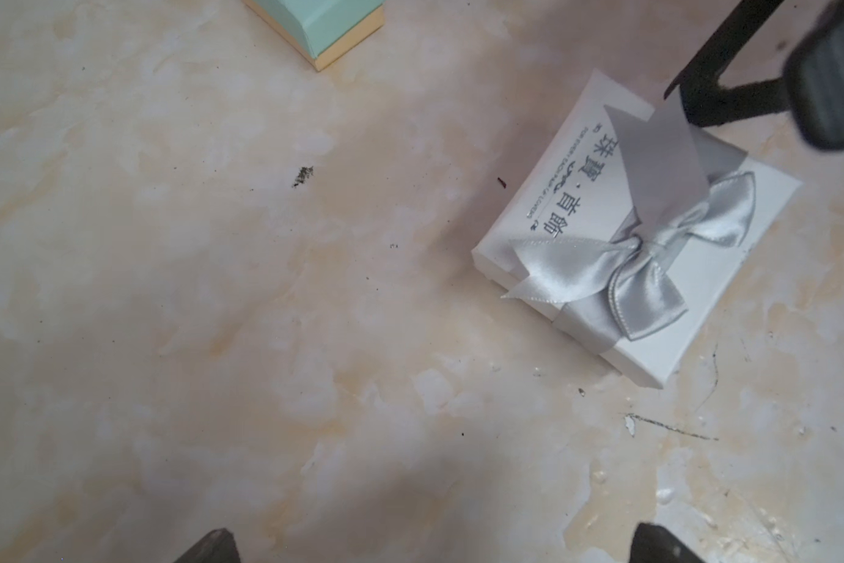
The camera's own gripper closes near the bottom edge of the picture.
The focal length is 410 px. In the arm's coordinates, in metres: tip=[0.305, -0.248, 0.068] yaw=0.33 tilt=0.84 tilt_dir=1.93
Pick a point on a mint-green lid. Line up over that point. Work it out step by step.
Mint-green lid: at (316, 3)
Where the gripper would land: (435, 531)
Gap right in the picture ≈ -0.055 m
Gap up in the picture ≈ 0.220 m
Picture right, in the arm's axes = (cos(yaw), sin(yaw)) = (cos(0.33), sin(0.33)) = (0.946, 0.324)
Picture up, in the arm's axes = (-sin(yaw), cos(yaw)) = (-0.324, 0.946)
Move = gap right · picture right + gap up · picture up = -0.055 · (0.946, 0.324) + 0.220 · (-0.324, 0.946) = (-0.123, 0.190) m
New position = tip + move = (0.305, -0.248) + (-0.123, 0.190) = (0.182, -0.058) m
Distance to move = √((-0.123)² + 0.190²) = 0.226 m
Already lined up (within 0.02 m)? 0.226 ≥ 0.02, so no
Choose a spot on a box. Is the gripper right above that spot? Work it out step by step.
Box: at (577, 178)
Where the gripper would land: (435, 531)
Gap right in the picture ≈ 0.050 m
Gap up in the picture ≈ 0.105 m
Picture right, in the arm's axes = (cos(yaw), sin(yaw)) = (cos(0.33), sin(0.33)) = (0.946, 0.324)
Picture up, in the arm's axes = (-sin(yaw), cos(yaw)) = (-0.324, 0.946)
Move = gap right · picture right + gap up · picture up = 0.050 · (0.946, 0.324) + 0.105 · (-0.324, 0.946) = (0.013, 0.116) m
New position = tip + move = (0.305, -0.248) + (0.013, 0.116) = (0.318, -0.132) m
Distance to move = √(0.013² + 0.116²) = 0.117 m
Lined up (within 0.02 m)? 0.117 ≥ 0.02, so no
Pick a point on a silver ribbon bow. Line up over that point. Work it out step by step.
Silver ribbon bow: at (581, 272)
Where the gripper would land: (435, 531)
Gap right in the picture ≈ 0.048 m
Gap up in the picture ≈ 0.073 m
Picture right, in the arm's axes = (cos(yaw), sin(yaw)) = (cos(0.33), sin(0.33)) = (0.946, 0.324)
Picture up, in the arm's axes = (-sin(yaw), cos(yaw)) = (-0.324, 0.946)
Move = gap right · picture right + gap up · picture up = 0.048 · (0.946, 0.324) + 0.073 · (-0.324, 0.946) = (0.022, 0.085) m
New position = tip + move = (0.305, -0.248) + (0.022, 0.085) = (0.327, -0.163) m
Distance to move = √(0.022² + 0.085²) = 0.088 m
Already lined up (within 0.02 m)? 0.088 ≥ 0.02, so no
